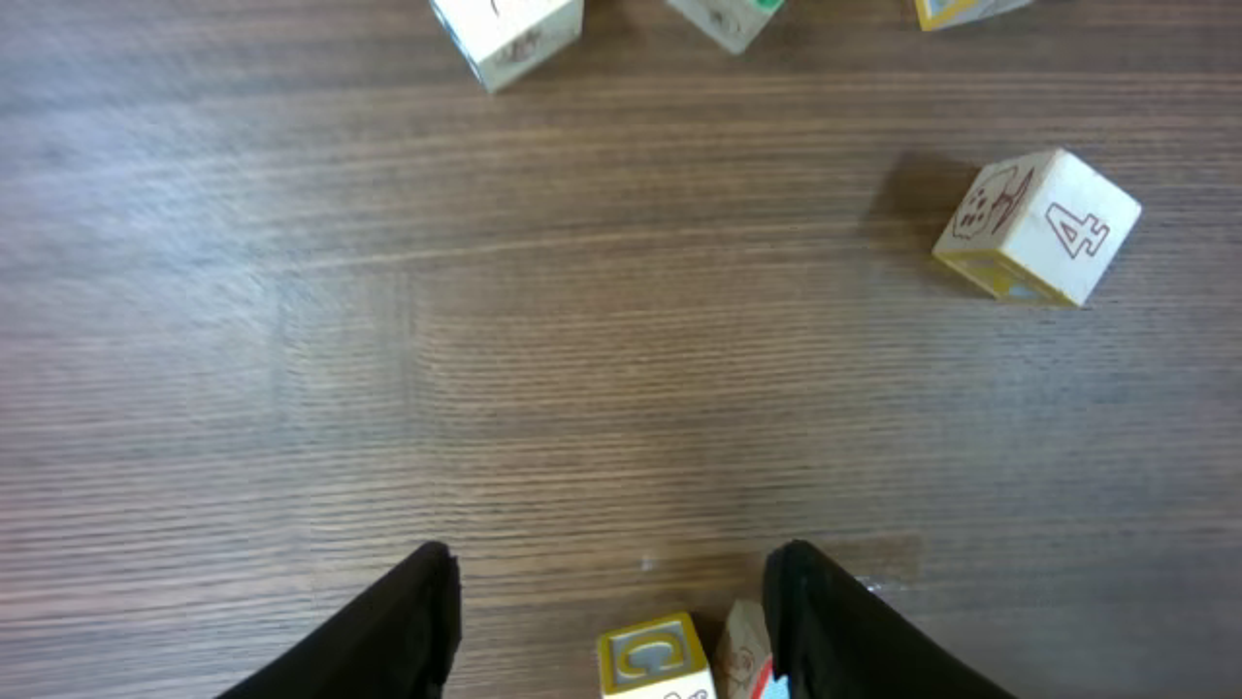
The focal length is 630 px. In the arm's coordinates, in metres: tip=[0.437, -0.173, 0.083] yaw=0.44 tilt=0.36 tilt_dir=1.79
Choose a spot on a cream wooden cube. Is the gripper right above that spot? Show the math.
Cream wooden cube: at (653, 661)
Spot straight below the gripper: (594, 432)
Gap right in the image ≈ 0.017 m
Gap up in the image ≈ -0.063 m
Image right, in the arm's axes = (cos(yaw), sin(yaw)) = (cos(0.44), sin(0.44)) = (0.905, 0.426)
Image up, in the arm's axes = (-sin(yaw), cos(yaw)) = (-0.426, 0.905)
Move = gap right × image right + gap up × image up = 0.017 × (0.905, 0.426) + (-0.063) × (-0.426, 0.905) = (0.042, -0.050) m
Target = tip + move = (0.437, -0.173) + (0.042, -0.050) = (0.479, -0.223) m
Length of the move = √(0.042² + (-0.050)²) = 0.065 m
Lined up (within 0.02 m)? 0.065 ≥ 0.02, so no
